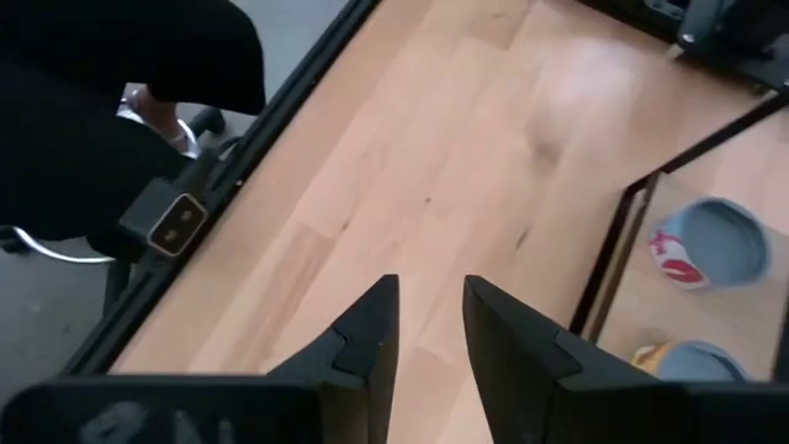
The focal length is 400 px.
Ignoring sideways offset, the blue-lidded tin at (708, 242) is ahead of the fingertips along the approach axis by 16.6cm.
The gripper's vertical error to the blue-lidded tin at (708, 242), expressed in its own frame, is 5.8cm down.
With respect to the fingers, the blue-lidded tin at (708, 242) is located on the right.
